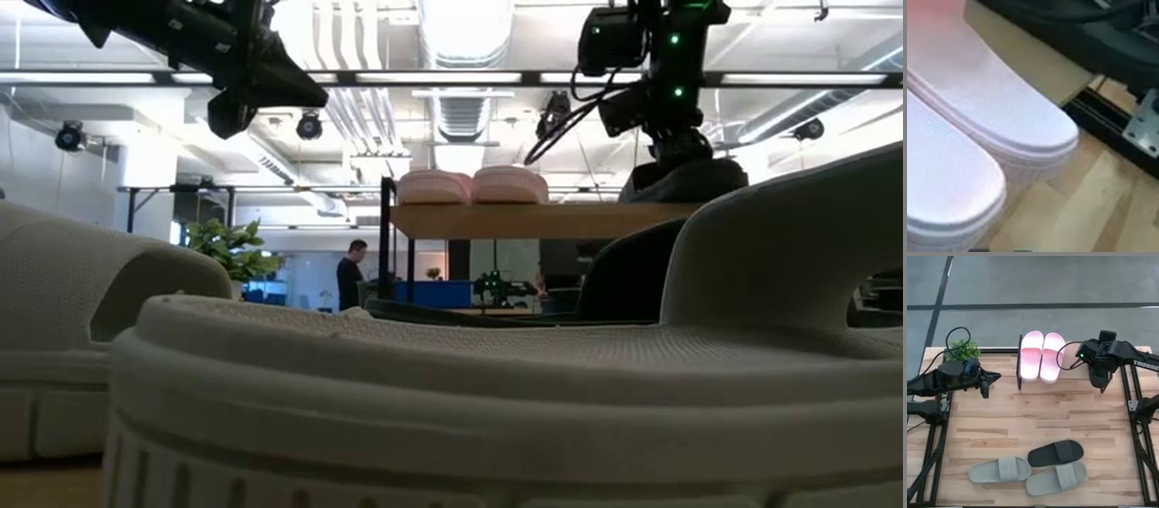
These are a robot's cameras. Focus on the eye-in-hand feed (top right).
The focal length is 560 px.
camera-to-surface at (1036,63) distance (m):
0.44
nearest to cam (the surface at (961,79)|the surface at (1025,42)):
surface at (961,79)
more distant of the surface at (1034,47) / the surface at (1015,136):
surface at (1034,47)
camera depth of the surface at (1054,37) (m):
0.47
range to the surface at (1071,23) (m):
0.46
